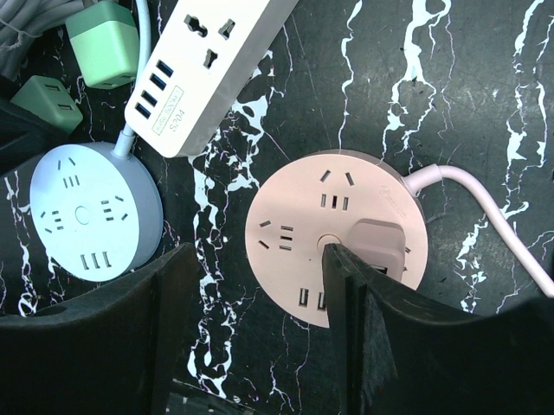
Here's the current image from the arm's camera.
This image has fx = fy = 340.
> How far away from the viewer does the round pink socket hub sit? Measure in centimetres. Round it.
20 cm
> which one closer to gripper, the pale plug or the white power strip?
The pale plug
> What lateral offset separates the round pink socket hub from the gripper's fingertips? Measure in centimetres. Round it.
Right by 4 cm
